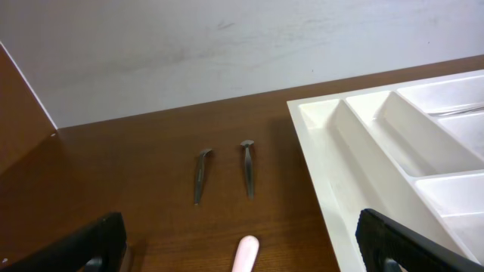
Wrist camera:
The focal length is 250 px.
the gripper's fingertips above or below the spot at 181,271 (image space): Above.
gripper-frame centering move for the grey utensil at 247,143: Right by 0.8 centimetres, down by 12.8 centimetres.
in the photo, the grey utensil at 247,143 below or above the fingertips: Above.
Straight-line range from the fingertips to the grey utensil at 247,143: 33.7 centimetres.
